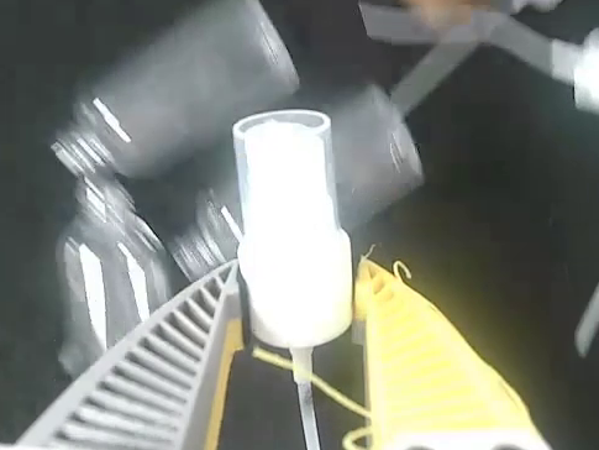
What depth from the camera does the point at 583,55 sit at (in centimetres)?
29.1

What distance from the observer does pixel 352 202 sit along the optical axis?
285mm

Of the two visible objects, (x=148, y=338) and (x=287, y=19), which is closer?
(x=148, y=338)

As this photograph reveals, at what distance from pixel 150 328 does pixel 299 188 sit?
3.7cm

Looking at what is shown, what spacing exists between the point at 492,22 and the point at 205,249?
7.76 inches

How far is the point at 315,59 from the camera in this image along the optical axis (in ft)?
1.011

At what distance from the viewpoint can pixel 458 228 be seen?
27.6 centimetres

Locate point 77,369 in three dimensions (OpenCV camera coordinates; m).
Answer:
(-0.108, 0.069, 0.282)

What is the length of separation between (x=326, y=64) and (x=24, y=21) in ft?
0.604

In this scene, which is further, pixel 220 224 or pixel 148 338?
pixel 220 224

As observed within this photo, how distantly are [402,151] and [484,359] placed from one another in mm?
109

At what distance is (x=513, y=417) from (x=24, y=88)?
1.064ft

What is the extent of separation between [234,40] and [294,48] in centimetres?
3.6

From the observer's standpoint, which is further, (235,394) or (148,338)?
(235,394)

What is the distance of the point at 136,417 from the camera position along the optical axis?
8.6cm

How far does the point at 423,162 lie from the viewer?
0.940 feet

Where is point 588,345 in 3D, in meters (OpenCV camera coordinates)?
(0.132, 0.055, 0.256)

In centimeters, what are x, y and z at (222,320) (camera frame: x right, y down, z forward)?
(-1.4, 1.8, 10.8)

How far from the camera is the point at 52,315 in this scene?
0.949 ft

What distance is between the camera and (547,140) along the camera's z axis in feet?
0.926

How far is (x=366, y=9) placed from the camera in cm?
31.2
